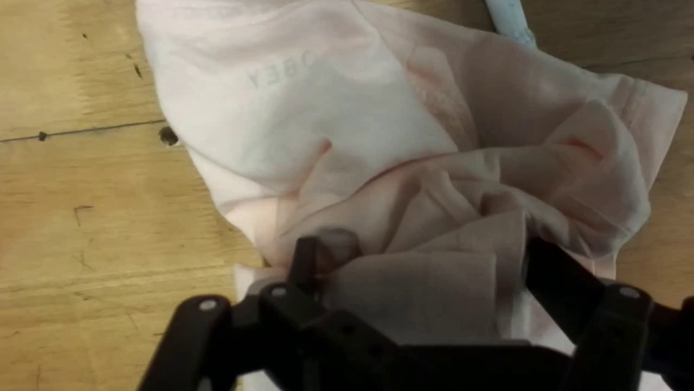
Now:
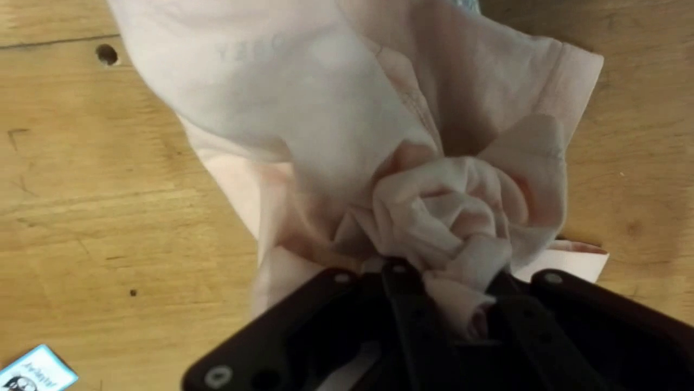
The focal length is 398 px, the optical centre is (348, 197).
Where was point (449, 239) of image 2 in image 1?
moved
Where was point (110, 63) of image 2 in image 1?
[171, 143]
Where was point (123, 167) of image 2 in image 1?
[176, 243]
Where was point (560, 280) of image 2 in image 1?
on the gripper
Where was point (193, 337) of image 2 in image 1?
out of view
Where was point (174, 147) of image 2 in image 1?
[226, 224]
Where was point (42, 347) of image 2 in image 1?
out of view
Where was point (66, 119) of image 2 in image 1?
[127, 197]
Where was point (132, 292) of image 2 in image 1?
hidden
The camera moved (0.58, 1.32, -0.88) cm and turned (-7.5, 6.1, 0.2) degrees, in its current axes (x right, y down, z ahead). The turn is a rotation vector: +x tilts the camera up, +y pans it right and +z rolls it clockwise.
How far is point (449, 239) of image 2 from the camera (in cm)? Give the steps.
Same point in image 1: it moved, so can't triangulate
Estimated depth ≈ 13.1 cm
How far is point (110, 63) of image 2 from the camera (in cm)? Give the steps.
Same point in image 1: (171, 143)
Lens distortion: small
Without the rotation = (171, 143) rotated by (7.5, -6.1, -0.2) degrees = (111, 85)
Parallax in y = 85 - 63 = 22 px
Pixels from centre = 85 - 197 = -112 px
Depth = (focal length × move down - pixels from centre × move ahead) / parallax = (398 × 1.32 - (-112) × (-0.88)) / 22 = (525.36 - 98.56) / 22 = 426.8 / 22 = 19.4 cm
